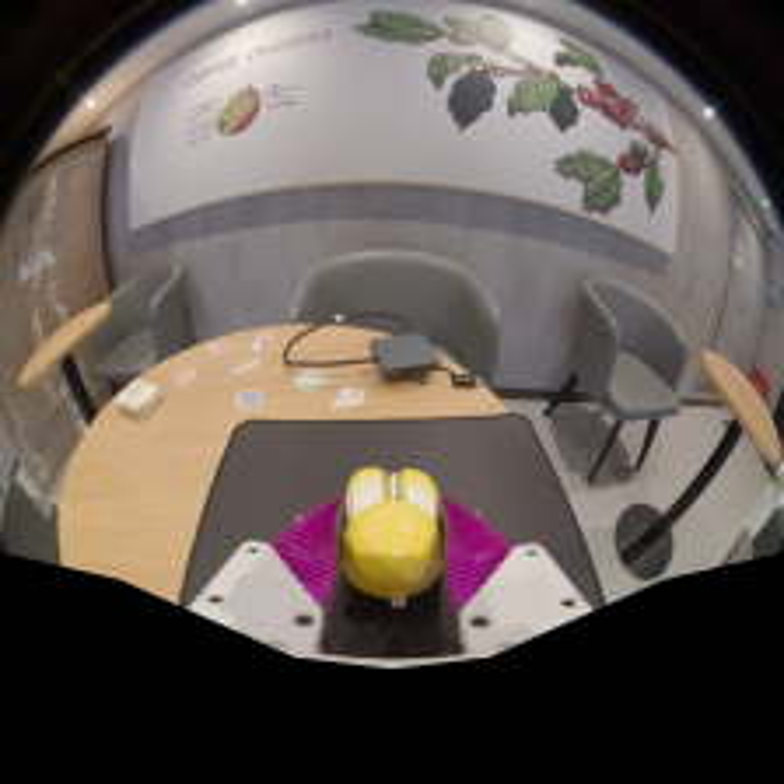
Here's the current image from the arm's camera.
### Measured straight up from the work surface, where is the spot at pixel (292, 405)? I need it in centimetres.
0.0

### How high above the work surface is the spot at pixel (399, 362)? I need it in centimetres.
2.9

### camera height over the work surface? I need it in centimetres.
21.1

